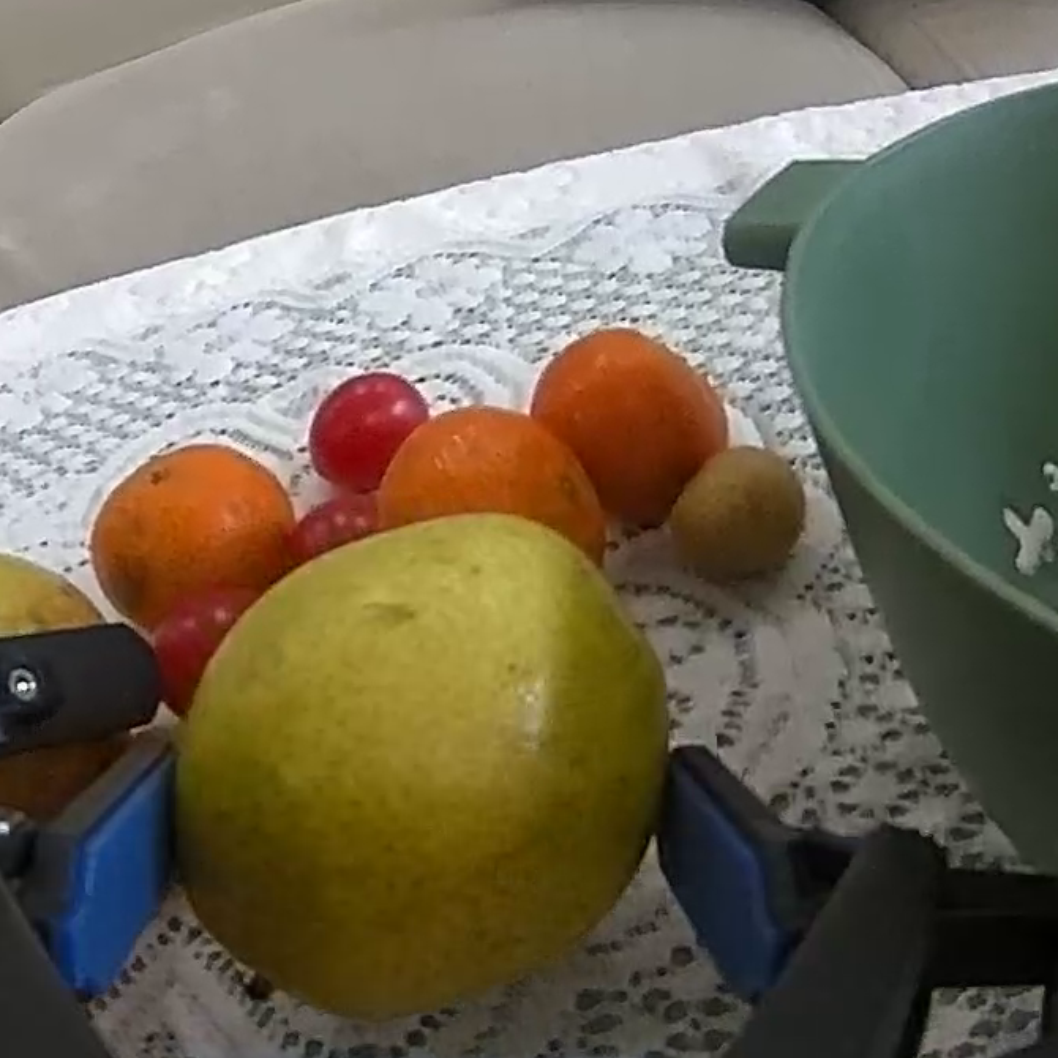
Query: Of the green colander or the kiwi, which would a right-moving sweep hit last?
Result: the green colander
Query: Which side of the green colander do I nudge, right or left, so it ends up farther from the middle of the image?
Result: left
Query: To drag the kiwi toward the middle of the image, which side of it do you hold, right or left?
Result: left
